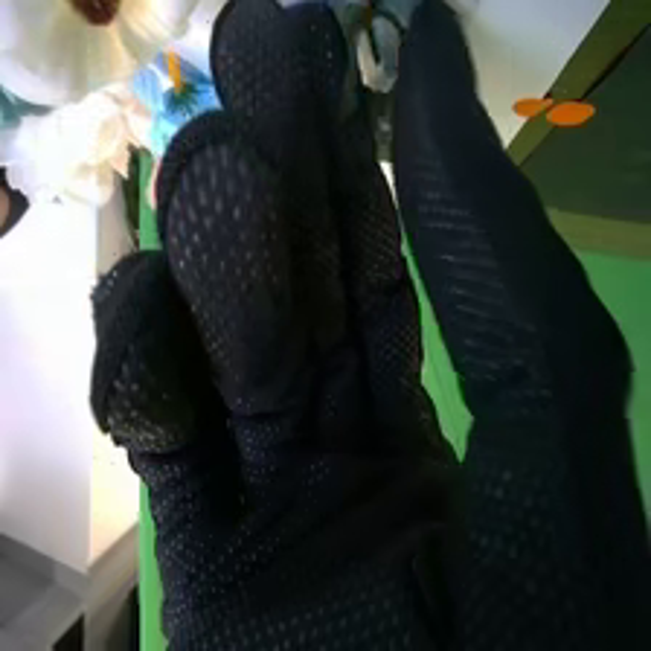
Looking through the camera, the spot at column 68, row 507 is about 8 feet away.
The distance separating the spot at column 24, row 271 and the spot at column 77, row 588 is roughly 4 feet.
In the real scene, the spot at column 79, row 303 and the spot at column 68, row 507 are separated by 3 feet, point to point.
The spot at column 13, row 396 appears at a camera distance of 8 feet.
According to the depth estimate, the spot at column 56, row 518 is 8 feet from the camera.
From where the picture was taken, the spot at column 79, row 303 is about 7 feet away.
